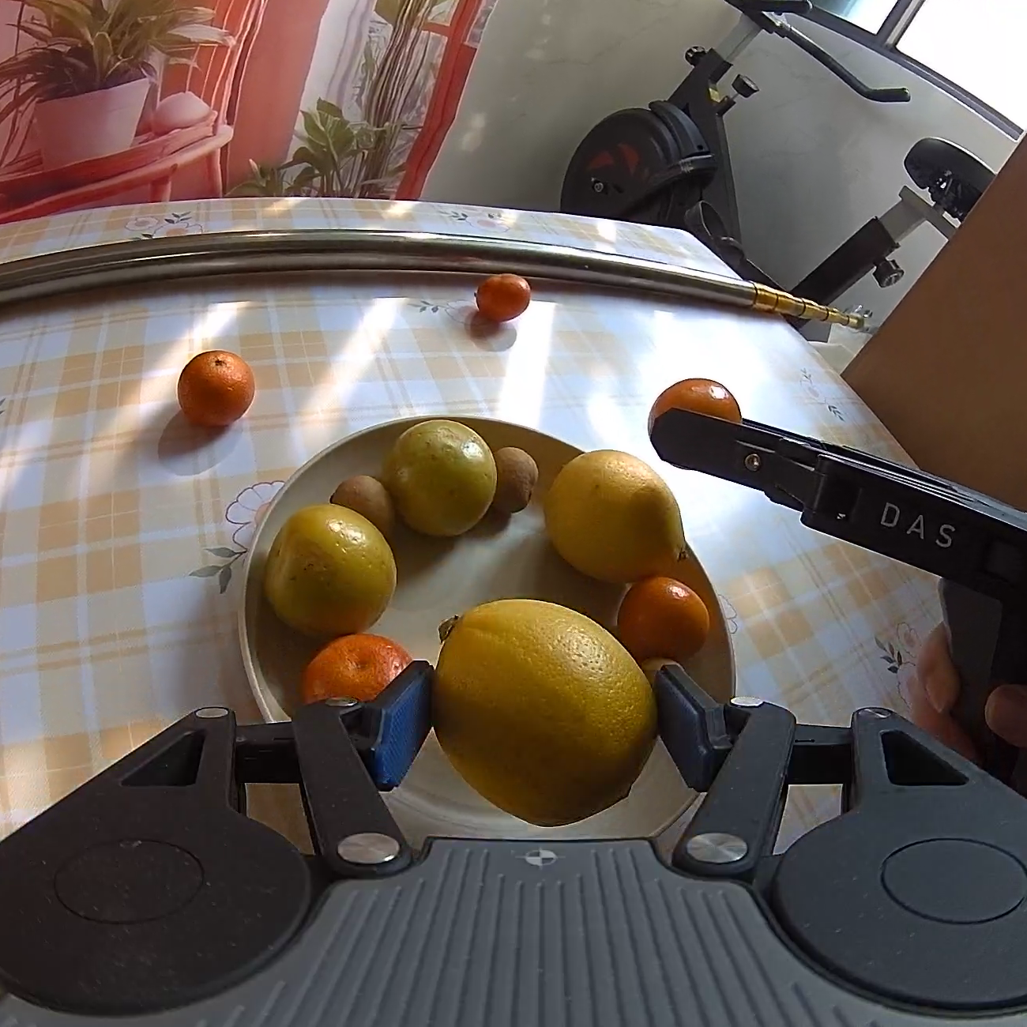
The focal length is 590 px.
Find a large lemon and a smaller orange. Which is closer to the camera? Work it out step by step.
Large lemon: at (546, 715), depth: about 12.2 cm
Smaller orange: at (664, 618), depth: about 23.5 cm
Compare the depths: 12.2 < 23.5
Closer: large lemon
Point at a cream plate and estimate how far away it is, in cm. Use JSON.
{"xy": [502, 558], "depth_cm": 25.8}
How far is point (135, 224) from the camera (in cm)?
32.0
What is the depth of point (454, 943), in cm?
4.5
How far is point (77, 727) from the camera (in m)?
0.151
